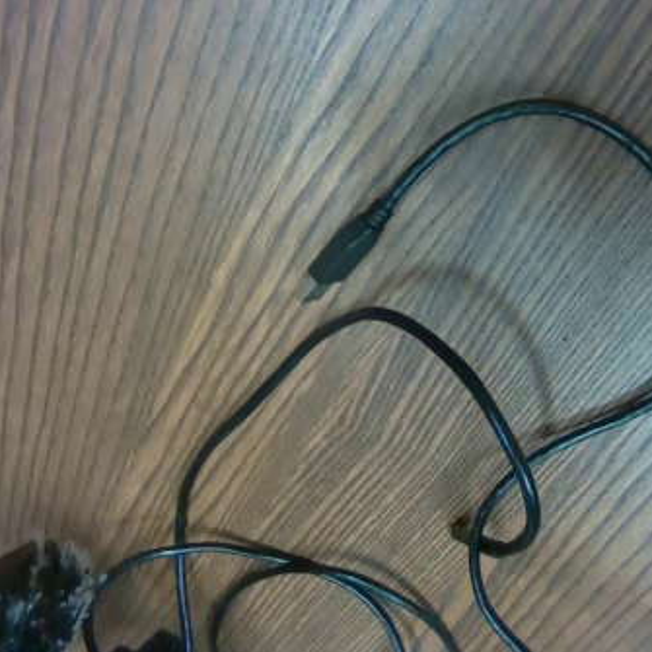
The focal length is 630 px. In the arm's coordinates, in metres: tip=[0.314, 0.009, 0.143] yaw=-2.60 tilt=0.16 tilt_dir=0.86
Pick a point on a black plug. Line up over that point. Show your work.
Black plug: pixel (349, 248)
Going straight down, the gripper lands at: (464, 251)
Error right in the picture: about -0.041 m
Error up in the picture: about -0.001 m
Picture right, in the arm's axes = (cos(yaw), sin(yaw)) = (cos(-2.60), sin(-2.60)) = (-0.857, -0.516)
Picture up, in the arm's axes = (-sin(yaw), cos(yaw)) = (0.516, -0.857)
Move = error right * picture right + error up * picture up = -0.041 * (-0.857, -0.516) + (-0.001) * (0.516, -0.857) = (0.035, 0.022) m
New position = tip + move = (0.314, 0.009) + (0.035, 0.022) = (0.349, 0.031) m
Length of the move = sqrt(0.035^2 + 0.022^2) = 0.041 m
Lined up to begin with (within 0.02 m)? 0.041 >= 0.02, so no
